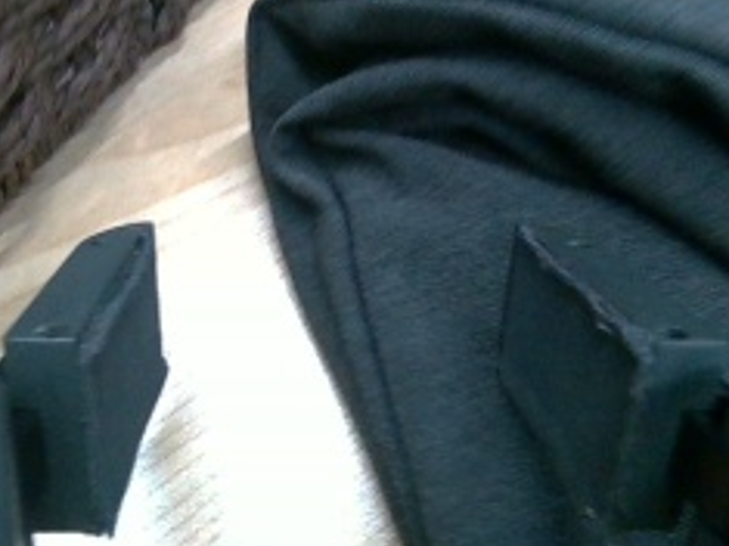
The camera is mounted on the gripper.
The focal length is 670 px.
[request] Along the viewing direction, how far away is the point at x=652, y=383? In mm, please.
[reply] 72 millimeters.
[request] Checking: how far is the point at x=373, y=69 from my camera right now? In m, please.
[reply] 0.110 meters.
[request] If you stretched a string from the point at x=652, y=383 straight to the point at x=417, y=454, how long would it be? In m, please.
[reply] 0.036 meters.
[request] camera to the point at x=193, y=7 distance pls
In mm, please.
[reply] 159 millimeters.
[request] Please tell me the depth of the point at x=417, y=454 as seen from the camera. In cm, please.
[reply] 9.6 centimeters.
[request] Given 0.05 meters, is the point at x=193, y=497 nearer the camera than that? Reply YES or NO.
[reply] NO.
